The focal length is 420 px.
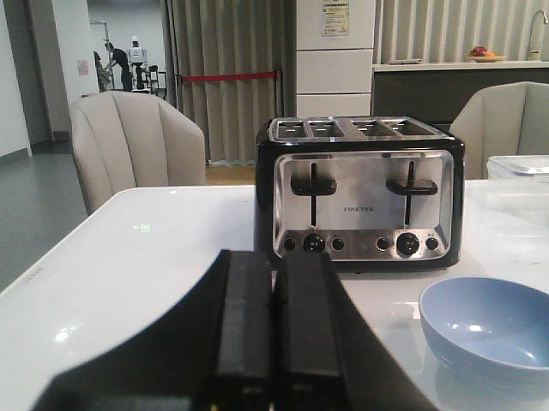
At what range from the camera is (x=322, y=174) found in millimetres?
503

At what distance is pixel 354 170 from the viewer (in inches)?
19.71

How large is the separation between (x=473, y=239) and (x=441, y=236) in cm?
16.2

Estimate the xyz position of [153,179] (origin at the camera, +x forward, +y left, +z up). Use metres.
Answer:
(1.627, 0.472, 0.028)

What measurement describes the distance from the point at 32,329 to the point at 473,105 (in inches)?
65.69

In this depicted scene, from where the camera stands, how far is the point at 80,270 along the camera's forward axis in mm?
577

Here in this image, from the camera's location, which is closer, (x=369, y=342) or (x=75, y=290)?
(x=369, y=342)

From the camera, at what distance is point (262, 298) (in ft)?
0.310

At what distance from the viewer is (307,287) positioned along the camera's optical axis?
9.8 centimetres

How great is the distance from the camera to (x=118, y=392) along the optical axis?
0.195 feet

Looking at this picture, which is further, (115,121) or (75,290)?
(115,121)

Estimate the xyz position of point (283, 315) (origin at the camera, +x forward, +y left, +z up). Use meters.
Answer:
(0.089, -0.002, -0.027)

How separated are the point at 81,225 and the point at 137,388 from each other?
0.745 m

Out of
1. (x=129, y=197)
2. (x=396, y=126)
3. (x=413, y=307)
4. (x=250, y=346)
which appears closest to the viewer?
(x=250, y=346)

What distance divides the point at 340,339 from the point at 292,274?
27 millimetres

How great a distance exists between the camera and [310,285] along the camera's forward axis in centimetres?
9.9

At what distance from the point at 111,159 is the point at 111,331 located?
44.20 inches

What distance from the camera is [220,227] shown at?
0.714m

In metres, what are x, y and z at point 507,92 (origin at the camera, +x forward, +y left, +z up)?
(1.661, -0.909, 0.367)

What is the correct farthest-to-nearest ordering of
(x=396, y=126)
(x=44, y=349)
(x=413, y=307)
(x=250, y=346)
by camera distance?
1. (x=396, y=126)
2. (x=413, y=307)
3. (x=44, y=349)
4. (x=250, y=346)

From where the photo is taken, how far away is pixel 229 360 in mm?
74

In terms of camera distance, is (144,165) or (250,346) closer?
(250,346)
